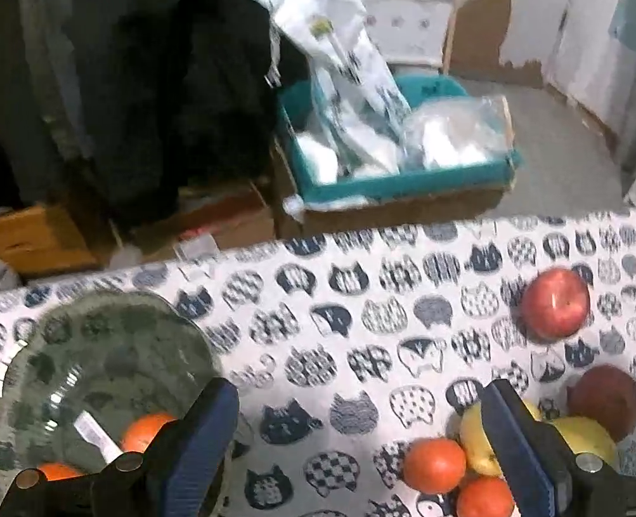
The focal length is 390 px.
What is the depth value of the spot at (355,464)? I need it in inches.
10.2 inches
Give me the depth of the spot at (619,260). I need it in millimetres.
400 millimetres
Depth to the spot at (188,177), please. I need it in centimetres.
85.5 centimetres
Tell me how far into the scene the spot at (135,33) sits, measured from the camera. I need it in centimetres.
38.2 centimetres
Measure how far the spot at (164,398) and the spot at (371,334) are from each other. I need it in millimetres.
194 millimetres
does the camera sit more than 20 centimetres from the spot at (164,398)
Yes
